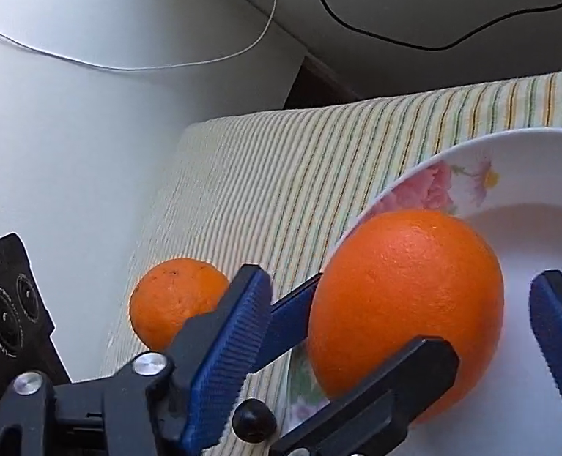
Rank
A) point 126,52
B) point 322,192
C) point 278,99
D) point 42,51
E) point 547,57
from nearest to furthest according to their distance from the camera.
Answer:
point 322,192
point 547,57
point 42,51
point 126,52
point 278,99

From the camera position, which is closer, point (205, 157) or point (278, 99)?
point (205, 157)

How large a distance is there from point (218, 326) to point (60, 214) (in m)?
0.455

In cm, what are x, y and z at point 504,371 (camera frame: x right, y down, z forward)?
(7.7, 5.5, 14.4)

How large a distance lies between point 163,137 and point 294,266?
1.100ft

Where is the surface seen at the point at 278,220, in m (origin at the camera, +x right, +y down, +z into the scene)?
(-0.001, -0.005, 0.293)

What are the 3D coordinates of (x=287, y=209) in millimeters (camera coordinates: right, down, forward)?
(4, -12, 290)

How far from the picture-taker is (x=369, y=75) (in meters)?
0.612

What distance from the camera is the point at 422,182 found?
0.564ft

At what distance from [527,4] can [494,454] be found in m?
0.404

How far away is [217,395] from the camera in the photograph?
8.2 cm

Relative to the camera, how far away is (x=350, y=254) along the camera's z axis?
0.456 ft

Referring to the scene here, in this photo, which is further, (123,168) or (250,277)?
(123,168)

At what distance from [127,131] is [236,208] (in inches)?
9.43

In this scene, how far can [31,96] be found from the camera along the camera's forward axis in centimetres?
44.0

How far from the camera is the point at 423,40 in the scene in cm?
48.1

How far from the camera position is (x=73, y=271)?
491mm

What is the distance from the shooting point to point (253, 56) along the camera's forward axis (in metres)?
0.588

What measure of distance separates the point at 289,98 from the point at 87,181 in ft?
1.043

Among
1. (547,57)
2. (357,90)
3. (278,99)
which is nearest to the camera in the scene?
(547,57)

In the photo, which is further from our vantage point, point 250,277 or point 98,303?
point 98,303

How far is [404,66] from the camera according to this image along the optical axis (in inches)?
21.65
